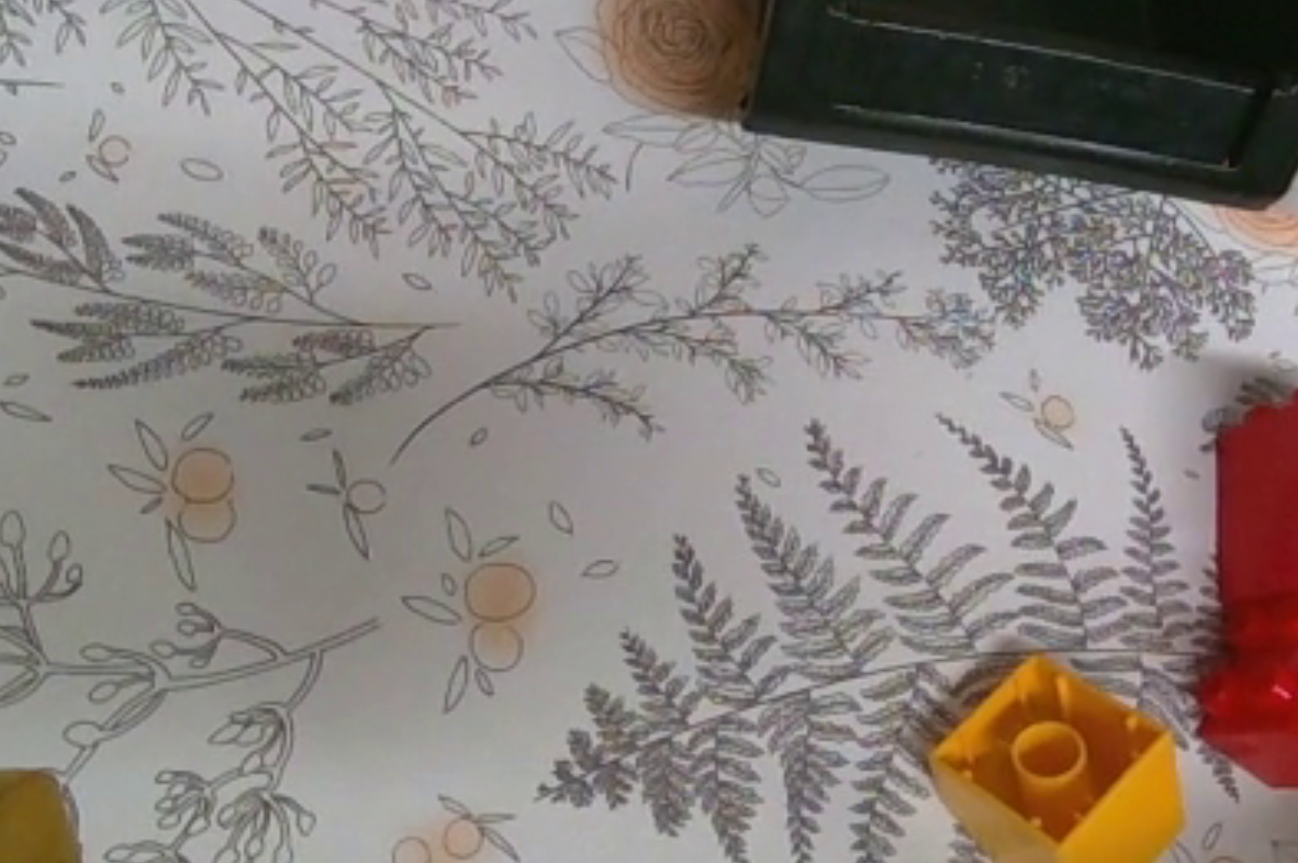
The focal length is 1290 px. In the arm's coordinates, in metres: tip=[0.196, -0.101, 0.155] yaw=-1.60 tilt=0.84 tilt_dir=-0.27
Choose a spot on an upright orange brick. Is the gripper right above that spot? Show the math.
Upright orange brick: pixel (1062, 785)
Where the gripper would land: (496, 824)
Error right in the image ≈ 0.097 m
Error up in the image ≈ 0.006 m
Image right, in the arm's axes = (cos(yaw), sin(yaw)) = (cos(-1.60), sin(-1.60)) = (-0.029, -1.000)
Image up, in the arm's axes = (-sin(yaw), cos(yaw)) = (1.000, -0.029)
Move = error right × image right + error up × image up = 0.097 × (-0.029, -1.000) + 0.006 × (1.000, -0.029) = (0.003, -0.097) m
New position = tip + move = (0.196, -0.101) + (0.003, -0.097) = (0.199, -0.198) m
Length of the move = √(0.003² + (-0.097)²) = 0.097 m
Lined up (within 0.02 m)? 0.097 ≥ 0.02, so no
